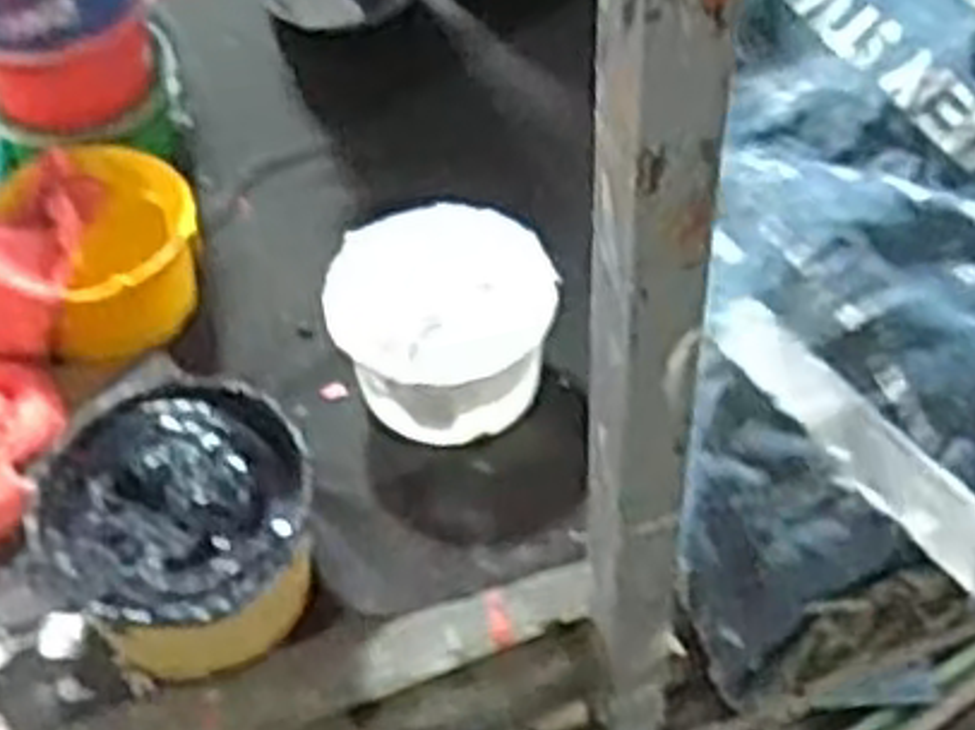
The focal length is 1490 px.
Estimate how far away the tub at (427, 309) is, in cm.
79.7
